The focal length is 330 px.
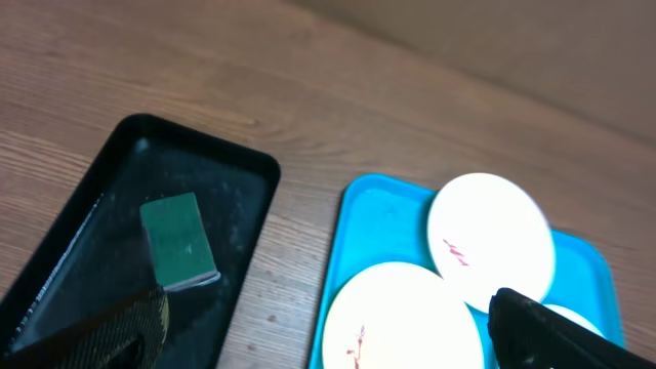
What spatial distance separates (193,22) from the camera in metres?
0.492

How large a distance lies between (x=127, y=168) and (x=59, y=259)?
0.371 ft

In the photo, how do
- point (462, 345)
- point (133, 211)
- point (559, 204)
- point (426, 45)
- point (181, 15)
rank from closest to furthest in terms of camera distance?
point (133, 211) → point (462, 345) → point (181, 15) → point (559, 204) → point (426, 45)

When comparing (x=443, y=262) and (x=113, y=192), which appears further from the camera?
(x=443, y=262)

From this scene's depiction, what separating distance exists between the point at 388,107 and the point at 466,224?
21.2 cm

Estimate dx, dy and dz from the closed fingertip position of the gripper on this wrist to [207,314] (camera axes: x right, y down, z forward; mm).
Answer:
(-124, 99, 245)

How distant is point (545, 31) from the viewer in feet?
1.673

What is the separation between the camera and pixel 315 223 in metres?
0.414

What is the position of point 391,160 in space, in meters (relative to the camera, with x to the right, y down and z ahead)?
(0.090, -0.036, 0.482)

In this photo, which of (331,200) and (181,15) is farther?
(181,15)

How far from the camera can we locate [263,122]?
45.4 centimetres

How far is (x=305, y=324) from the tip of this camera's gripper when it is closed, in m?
0.294

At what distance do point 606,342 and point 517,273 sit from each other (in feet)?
1.465

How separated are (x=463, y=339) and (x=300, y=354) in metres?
0.195

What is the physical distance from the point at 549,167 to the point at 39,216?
28.07 inches

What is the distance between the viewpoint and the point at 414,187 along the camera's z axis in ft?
1.489

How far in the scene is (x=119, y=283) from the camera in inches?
13.06

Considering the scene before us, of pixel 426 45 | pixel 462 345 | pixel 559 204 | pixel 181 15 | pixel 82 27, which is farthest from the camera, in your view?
pixel 426 45

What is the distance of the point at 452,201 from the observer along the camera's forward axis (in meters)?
0.447

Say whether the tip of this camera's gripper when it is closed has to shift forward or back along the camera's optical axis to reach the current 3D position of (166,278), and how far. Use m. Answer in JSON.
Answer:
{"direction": "forward", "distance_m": 0.224}

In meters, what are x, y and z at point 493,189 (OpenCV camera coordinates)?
(0.231, 0.005, 0.465)

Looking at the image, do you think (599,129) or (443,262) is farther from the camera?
(599,129)

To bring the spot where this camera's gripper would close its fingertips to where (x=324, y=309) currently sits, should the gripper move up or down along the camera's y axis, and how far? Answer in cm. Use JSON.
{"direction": "down", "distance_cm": 10.3}

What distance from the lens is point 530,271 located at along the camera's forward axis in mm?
448

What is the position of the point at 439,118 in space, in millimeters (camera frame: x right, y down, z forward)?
(180, -109, 541)

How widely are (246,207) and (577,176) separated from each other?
1.827ft

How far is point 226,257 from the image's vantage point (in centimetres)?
36.8
